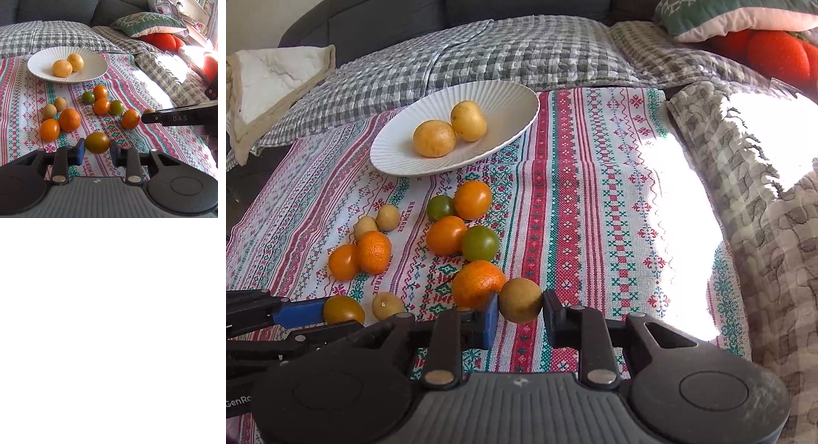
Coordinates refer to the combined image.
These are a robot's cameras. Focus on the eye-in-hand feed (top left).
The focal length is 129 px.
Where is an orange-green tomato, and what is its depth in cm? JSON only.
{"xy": [97, 142], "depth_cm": 14.0}
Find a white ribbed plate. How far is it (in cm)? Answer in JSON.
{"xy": [94, 63], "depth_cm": 34.9}
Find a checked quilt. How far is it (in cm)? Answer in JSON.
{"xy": [15, 39], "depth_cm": 33.8}
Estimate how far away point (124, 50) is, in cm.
48.5
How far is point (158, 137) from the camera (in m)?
0.233
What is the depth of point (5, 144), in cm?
16.1
